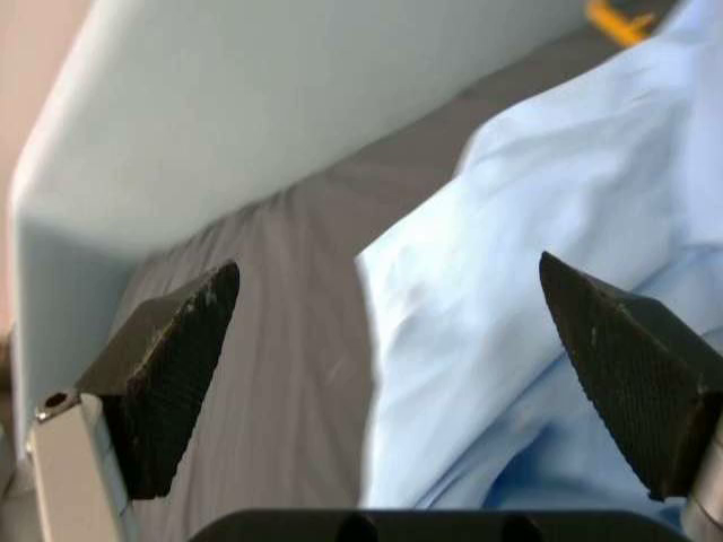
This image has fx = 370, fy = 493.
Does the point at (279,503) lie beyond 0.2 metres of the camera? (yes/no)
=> Yes
